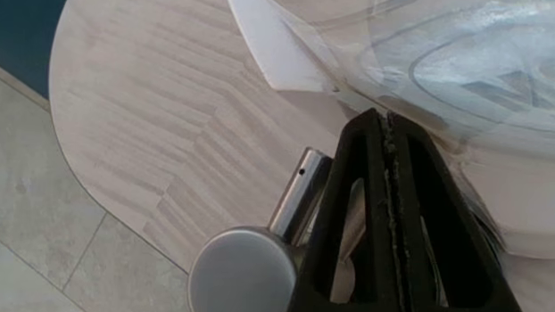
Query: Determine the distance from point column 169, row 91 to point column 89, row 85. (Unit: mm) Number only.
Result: 78
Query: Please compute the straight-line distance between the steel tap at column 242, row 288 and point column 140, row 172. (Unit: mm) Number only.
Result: 338
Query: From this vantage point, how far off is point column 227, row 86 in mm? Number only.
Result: 437
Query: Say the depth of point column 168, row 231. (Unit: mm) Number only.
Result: 435
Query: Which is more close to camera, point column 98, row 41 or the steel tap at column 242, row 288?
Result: steel tap at column 242, row 288
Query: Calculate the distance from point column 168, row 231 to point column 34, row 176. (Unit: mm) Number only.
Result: 1190
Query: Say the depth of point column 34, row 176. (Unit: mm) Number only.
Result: 1501
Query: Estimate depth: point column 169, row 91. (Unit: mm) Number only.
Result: 456
